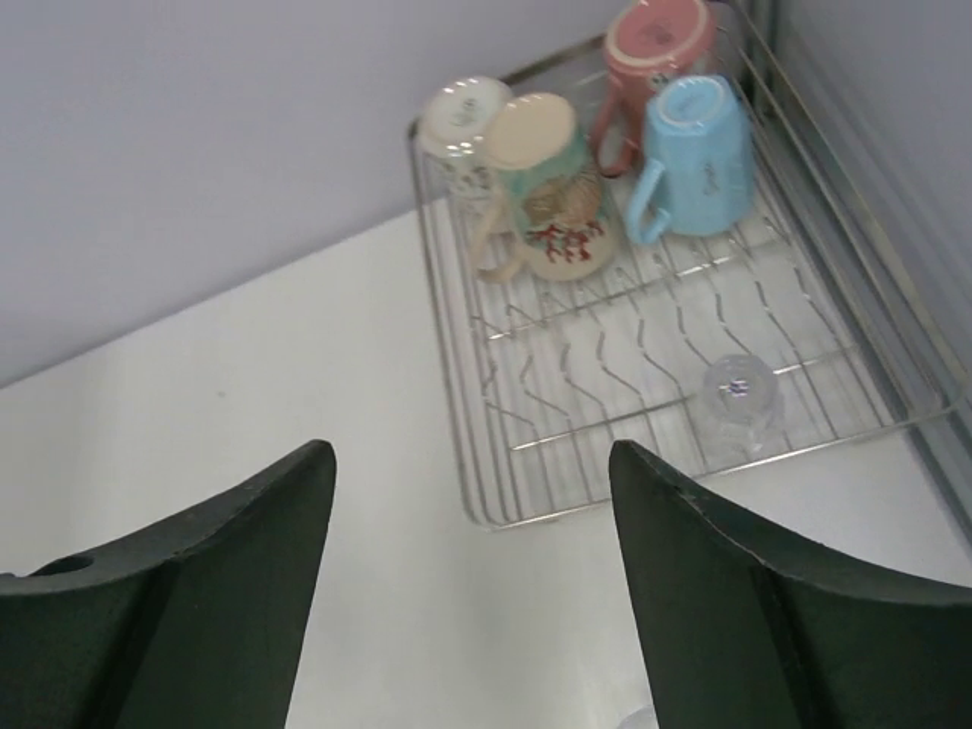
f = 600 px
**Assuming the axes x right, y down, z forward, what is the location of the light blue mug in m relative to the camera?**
[0.161, -0.144, 0.454]

